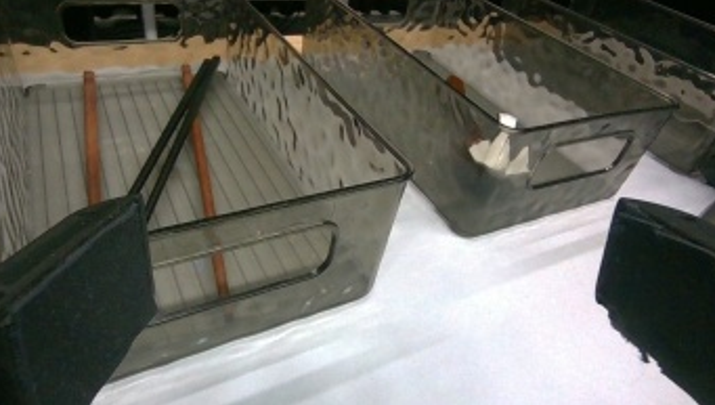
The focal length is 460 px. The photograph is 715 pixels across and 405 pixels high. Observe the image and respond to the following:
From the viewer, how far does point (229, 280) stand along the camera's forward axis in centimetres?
22.0

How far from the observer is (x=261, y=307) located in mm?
188

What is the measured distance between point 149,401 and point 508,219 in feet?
0.715

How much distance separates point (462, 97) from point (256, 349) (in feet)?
0.545

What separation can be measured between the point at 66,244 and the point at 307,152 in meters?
0.215

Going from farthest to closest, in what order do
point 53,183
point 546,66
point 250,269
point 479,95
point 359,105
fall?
point 479,95, point 546,66, point 359,105, point 53,183, point 250,269

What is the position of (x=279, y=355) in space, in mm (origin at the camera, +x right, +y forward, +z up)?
(-34, 195, -66)

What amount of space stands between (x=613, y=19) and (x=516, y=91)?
252 millimetres

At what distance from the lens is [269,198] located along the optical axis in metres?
0.271

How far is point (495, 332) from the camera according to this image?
9.02 inches

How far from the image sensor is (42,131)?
0.281 meters

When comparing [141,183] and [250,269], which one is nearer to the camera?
[250,269]

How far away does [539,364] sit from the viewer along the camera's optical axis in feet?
0.721

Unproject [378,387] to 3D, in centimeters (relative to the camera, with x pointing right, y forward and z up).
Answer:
(0.9, 19.4, -7.8)

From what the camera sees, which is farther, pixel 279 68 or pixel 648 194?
pixel 648 194

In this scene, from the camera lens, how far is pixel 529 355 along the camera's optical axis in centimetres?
22.2

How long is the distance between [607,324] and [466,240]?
0.084 m

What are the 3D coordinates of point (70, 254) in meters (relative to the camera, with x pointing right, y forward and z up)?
(-0.038, 0.058, -0.007)

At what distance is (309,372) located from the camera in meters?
0.193

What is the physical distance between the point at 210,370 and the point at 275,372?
0.027 m

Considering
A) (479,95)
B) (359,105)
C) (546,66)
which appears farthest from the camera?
(479,95)

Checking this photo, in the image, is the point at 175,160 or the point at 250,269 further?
the point at 175,160

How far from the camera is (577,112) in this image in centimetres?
36.0
